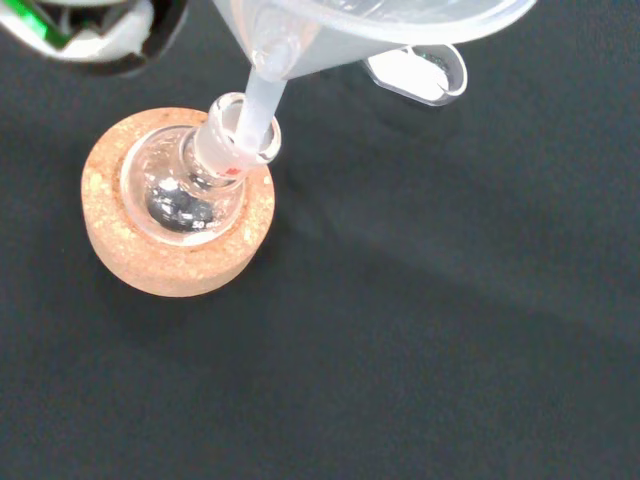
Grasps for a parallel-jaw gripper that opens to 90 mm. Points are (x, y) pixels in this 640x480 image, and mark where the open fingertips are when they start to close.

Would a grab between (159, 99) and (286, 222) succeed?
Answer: Yes

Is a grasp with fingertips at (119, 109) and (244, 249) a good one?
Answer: No

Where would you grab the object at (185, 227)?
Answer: [[100, 43], [299, 211]]

